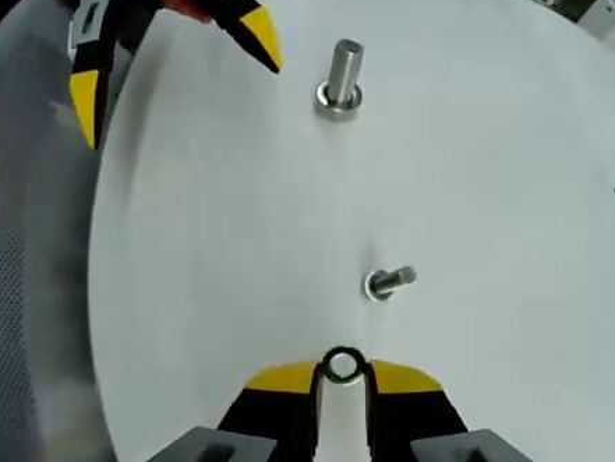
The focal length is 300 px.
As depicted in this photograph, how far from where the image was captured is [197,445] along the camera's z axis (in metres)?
0.053

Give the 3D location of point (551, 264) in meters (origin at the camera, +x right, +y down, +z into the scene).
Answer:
(0.220, 0.030, 0.200)

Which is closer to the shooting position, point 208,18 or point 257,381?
point 257,381

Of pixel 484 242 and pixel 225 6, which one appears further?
pixel 484 242

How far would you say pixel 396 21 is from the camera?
10.59 inches

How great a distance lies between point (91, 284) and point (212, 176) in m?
0.130

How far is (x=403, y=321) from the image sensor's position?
186mm

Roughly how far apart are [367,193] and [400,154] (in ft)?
0.150

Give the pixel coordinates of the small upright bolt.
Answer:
[389, 282]

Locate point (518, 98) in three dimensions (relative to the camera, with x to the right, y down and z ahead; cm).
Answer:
(23.7, -15.4, 25.0)

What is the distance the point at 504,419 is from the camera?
16.4cm

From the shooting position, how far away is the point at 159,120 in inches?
8.70

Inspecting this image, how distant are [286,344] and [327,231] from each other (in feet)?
0.262

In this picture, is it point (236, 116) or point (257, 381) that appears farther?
point (236, 116)

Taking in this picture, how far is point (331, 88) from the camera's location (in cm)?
19.9

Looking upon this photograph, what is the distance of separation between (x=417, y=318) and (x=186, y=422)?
178 mm

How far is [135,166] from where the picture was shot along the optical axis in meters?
0.209

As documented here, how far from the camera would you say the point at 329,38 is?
25.3cm
